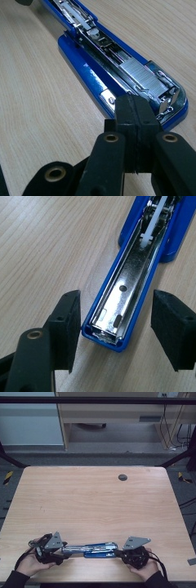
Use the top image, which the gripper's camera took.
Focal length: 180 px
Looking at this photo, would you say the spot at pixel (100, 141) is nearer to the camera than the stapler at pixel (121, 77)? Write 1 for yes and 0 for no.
1
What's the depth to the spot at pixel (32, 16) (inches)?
Maybe 8.8 inches.
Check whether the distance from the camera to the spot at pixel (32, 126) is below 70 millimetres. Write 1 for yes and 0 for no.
0
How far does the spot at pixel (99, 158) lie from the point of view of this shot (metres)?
I'd estimate 0.059 metres.
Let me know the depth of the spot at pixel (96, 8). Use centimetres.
I'd say 21.5 centimetres.
